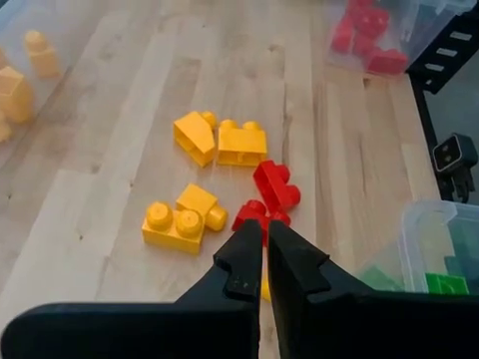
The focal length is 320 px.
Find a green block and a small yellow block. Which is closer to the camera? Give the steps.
Green block: at (445, 284), depth ≈ 31.8 cm
Small yellow block: at (197, 199), depth ≈ 37.1 cm
Compare the depths: 31.8 < 37.1
Answer: green block
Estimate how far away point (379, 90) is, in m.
0.557
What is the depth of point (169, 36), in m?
0.560
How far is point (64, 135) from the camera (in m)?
0.429
